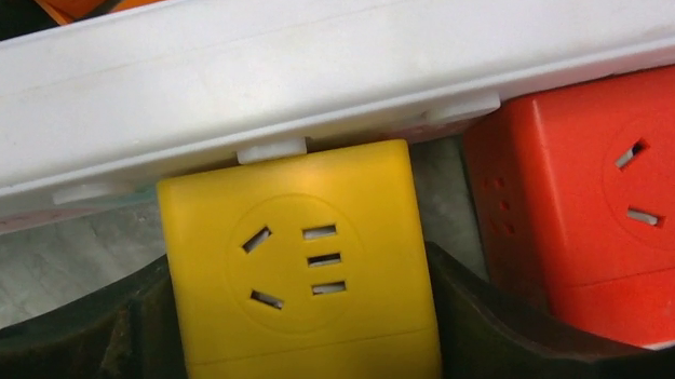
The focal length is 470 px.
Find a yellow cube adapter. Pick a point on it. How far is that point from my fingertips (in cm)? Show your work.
Where the fingertips would meet: at (315, 250), depth ≈ 14.9 cm
Yellow cube adapter: at (297, 260), depth ≈ 10.1 cm
Forward = object depth - fingertip depth = 10.1 - 14.9 = -4.8 cm
Right of the fingertips ≈ -0.2 cm
Down from the fingertips ≈ -0.4 cm
Total distance = sqrt(forward^2 + right^2 + down^2) = sqrt((-4.8)^2 + (-0.2)^2 + (-0.4)^2) = 4.8 cm
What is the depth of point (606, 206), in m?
0.10
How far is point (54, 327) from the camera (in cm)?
7.8
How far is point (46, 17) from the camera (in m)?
0.16
